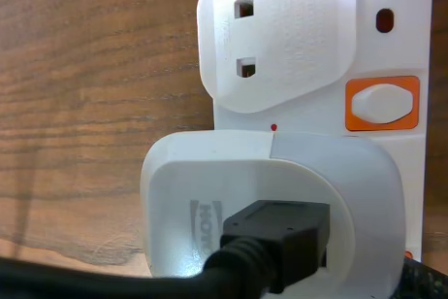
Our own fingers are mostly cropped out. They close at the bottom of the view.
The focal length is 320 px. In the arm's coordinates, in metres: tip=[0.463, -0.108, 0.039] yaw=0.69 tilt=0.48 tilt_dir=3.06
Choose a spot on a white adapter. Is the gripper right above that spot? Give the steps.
White adapter: at (315, 62)
Going straight down, the gripper lands at: (237, 240)
Offset right in the image ≈ 0.031 m
Offset up in the image ≈ 0.068 m
Image right, in the arm's axes = (cos(yaw), sin(yaw)) = (cos(0.69), sin(0.69)) = (0.771, 0.637)
Image up, in the arm's axes = (-sin(yaw), cos(yaw)) = (-0.637, 0.771)
Move = offset right × image right + offset up × image up = 0.031 × (0.771, 0.637) + 0.068 × (-0.637, 0.771) = (-0.019, 0.072) m
Goal = tip + move = (0.463, -0.108) + (-0.019, 0.072) = (0.444, -0.036) m
Distance to move = √((-0.019)² + 0.072²) = 0.074 m
Lined up (within 0.02 m)? 0.074 ≥ 0.02, so no
